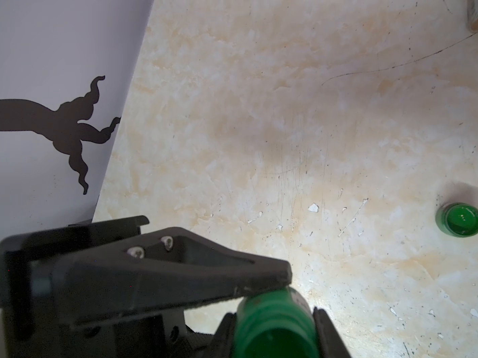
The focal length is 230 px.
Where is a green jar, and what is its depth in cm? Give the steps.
Pixel: (283, 315)
Edges: (233, 346), (318, 346)
Apparent size = 318 − 233 = 85 px
Real size ≈ 2.7 cm
Depth = focal length × real size ÷ apparent size = 230 × 2.7 ÷ 85 = 7.3 cm
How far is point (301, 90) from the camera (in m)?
0.326
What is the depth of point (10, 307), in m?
0.078
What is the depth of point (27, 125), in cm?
41.6
